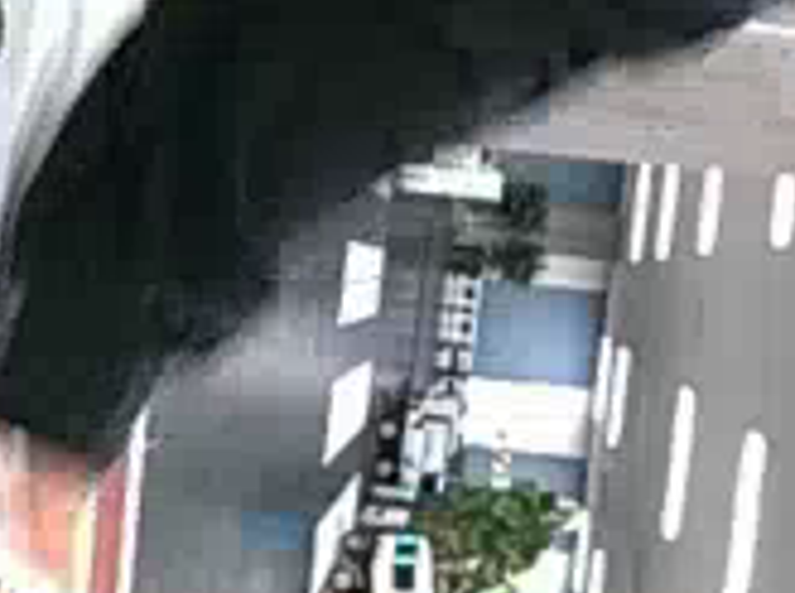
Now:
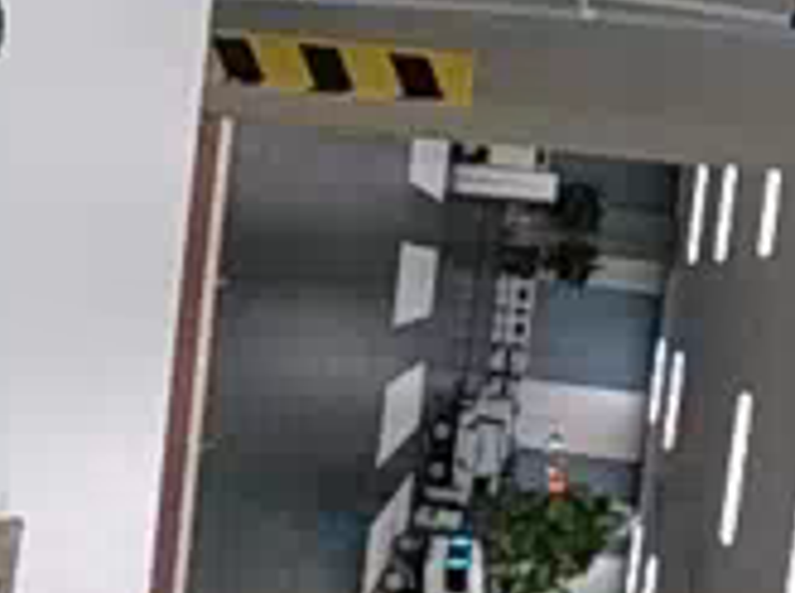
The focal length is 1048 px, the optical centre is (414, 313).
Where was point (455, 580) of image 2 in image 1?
[403, 578]
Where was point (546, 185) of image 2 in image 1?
[492, 184]
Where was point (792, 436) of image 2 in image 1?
[733, 430]
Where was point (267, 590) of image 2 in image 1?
[212, 590]
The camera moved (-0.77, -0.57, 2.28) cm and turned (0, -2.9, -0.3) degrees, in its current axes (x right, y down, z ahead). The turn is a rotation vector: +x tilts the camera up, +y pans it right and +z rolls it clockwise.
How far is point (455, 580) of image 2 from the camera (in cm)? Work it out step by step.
In image 1: (403, 578)
Lens distortion: small
Corrected for the turn = (403, 578) rotated by (0, 2.9, 0.3) degrees = (455, 578)
Parallax in y = 578 - 580 = -2 px, too small to triangulate
Depth ~ 754.8 cm
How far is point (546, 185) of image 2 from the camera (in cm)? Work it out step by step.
In image 1: (492, 184)
Lens distortion: small
Corrected for the turn = (492, 184) rotated by (0, 2.9, 0.3) degrees = (546, 184)
Parallax in y = 184 - 185 = -1 px, too small to triangulate
Depth ~ 922.7 cm
